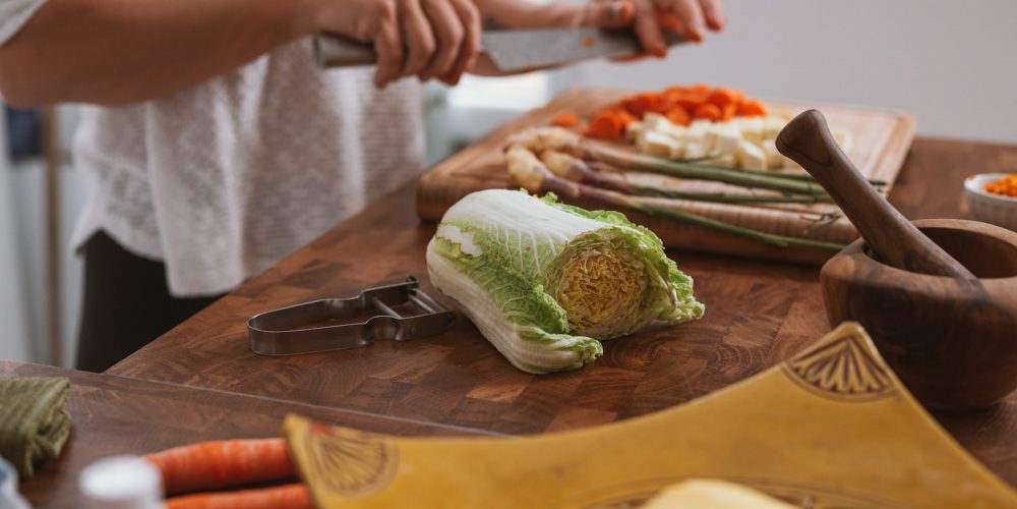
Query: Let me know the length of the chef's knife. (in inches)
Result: 12 inches.
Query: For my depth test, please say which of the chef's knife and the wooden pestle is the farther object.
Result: The chef's knife.
